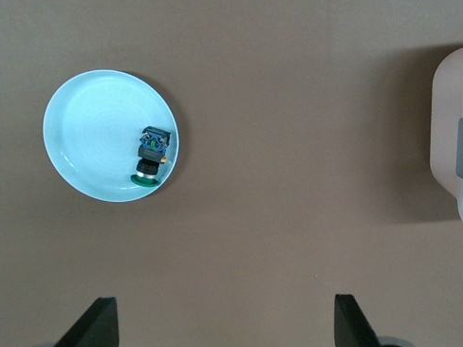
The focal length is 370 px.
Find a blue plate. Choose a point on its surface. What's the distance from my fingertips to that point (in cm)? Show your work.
Where the fingertips would meet: at (228, 302), depth ≈ 16.4 cm
Blue plate: at (100, 111), depth ≈ 50.6 cm
Forward = object depth − fingertip depth = 50.6 − 16.4 = 34.2 cm
Right of the fingertips ≈ -19.9 cm
Down from the fingertips ≈ -13.4 cm
Straight-line distance = √(forward² + right² + down²) = √(34.2² + (-19.9)² + (-13.4)²) = 41.8 cm
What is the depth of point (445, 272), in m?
0.578
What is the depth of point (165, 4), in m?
0.468
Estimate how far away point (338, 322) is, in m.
0.144
